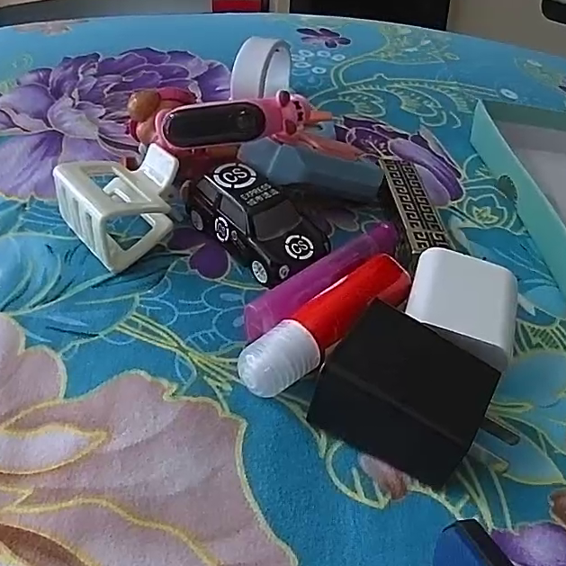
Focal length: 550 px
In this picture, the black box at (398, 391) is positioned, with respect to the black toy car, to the right.
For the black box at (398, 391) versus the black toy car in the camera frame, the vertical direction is down.
